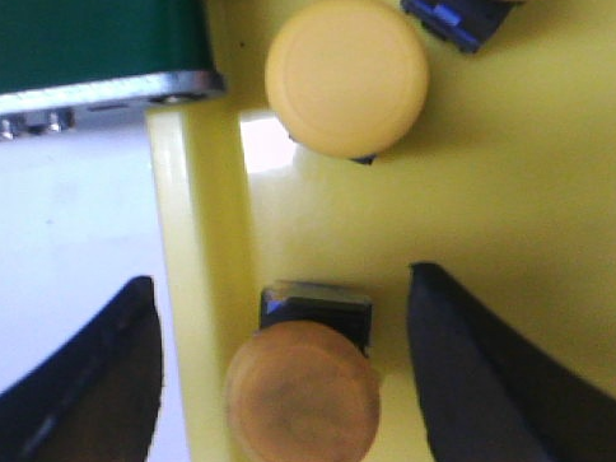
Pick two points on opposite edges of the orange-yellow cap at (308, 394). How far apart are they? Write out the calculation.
Real size ≈ 3.7 cm
Endpoints: (227, 394), (378, 394)
Size in pixels = 378 - 227 = 151 px
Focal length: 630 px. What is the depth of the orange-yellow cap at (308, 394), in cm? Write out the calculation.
Depth = focal length × real size / size in pixels = 630 × 3.7 / 151 = 15.4 cm
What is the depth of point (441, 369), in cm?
9.5
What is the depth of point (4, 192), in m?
0.240
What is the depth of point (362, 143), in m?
0.151
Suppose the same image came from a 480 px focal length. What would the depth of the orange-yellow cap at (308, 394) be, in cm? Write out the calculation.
Depth = focal length × real size / size in pixels = 480 × 3.7 / 151 = 11.8 cm
